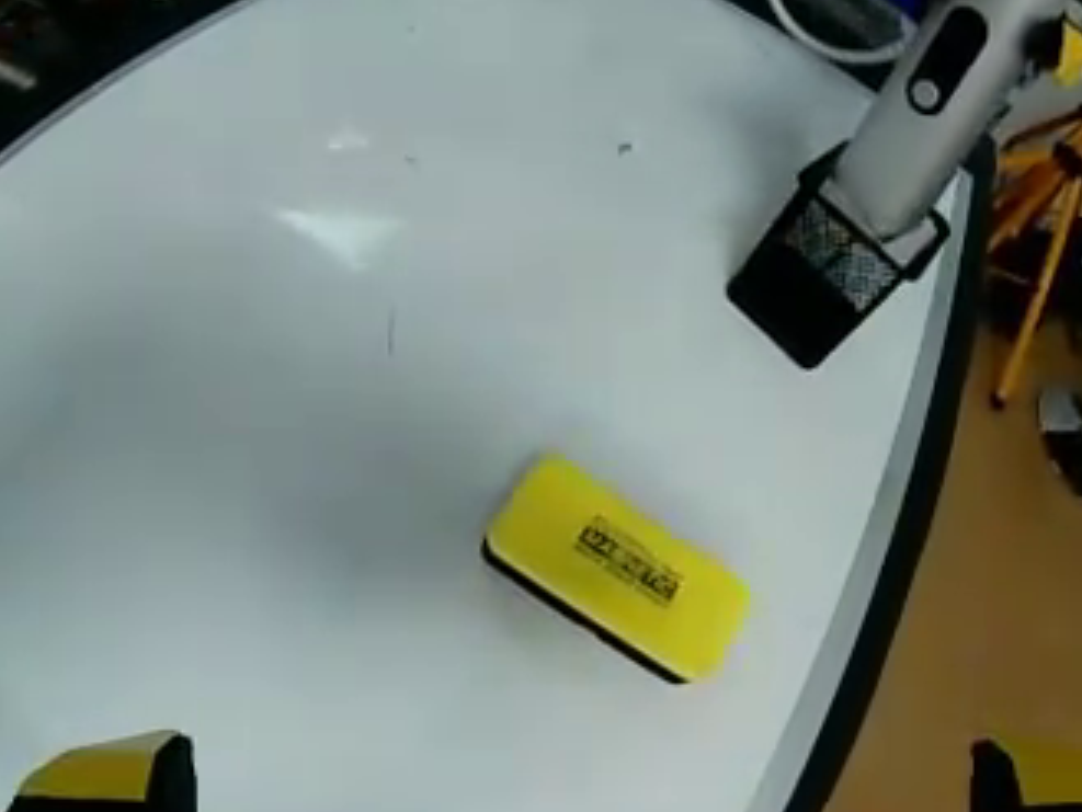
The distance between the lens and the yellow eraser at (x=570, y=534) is 11 inches.
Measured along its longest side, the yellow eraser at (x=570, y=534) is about 4 inches.
